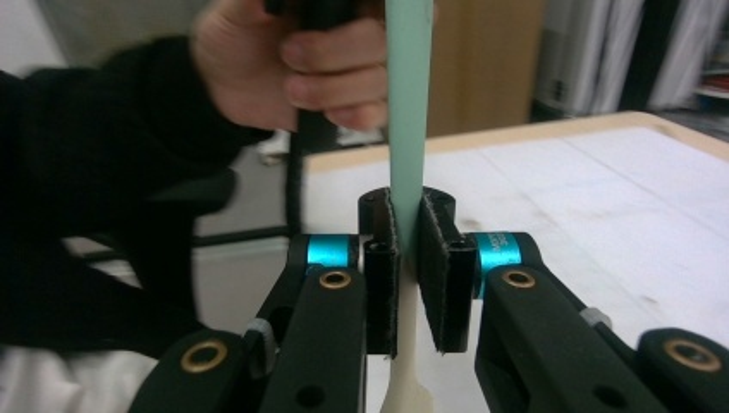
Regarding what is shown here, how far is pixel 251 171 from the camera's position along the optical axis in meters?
2.016

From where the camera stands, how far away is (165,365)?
0.179ft

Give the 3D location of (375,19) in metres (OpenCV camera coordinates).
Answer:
(0.005, -0.088, 0.176)

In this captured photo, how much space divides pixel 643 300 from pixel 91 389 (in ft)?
1.351

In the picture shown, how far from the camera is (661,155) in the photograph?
473mm

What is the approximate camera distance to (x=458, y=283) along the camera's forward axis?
81mm

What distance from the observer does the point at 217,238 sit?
1.485 meters

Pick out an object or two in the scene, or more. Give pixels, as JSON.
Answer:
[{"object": "green handle", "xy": [404, 129]}]

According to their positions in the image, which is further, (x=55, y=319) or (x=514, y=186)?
(x=514, y=186)

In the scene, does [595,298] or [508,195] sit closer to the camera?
[595,298]

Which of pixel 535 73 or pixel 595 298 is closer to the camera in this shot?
pixel 595 298

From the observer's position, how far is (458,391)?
233mm

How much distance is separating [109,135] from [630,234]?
44.2 cm

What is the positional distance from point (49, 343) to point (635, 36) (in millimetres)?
1583

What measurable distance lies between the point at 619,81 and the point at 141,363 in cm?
154.0

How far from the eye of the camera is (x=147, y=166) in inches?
10.71

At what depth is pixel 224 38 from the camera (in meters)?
0.198

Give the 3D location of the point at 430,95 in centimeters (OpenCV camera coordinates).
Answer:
(32.5, -54.0, 182.9)
